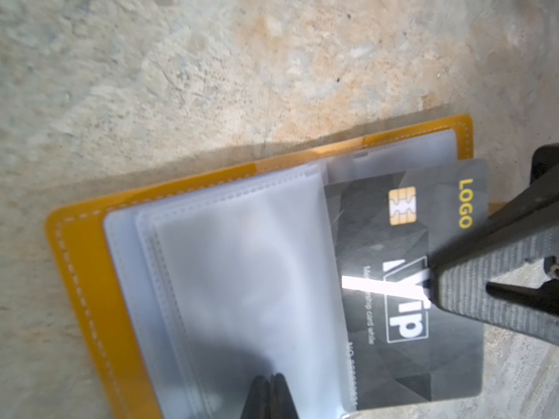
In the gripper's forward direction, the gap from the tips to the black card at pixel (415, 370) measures 0.4 in.
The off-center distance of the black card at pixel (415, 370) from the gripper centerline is 2.2 in right.
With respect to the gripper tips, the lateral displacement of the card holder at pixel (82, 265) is 1.9 in left.
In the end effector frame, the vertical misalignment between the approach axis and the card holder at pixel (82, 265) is 1.8 in up.
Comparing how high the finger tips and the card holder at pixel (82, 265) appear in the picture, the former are lower.
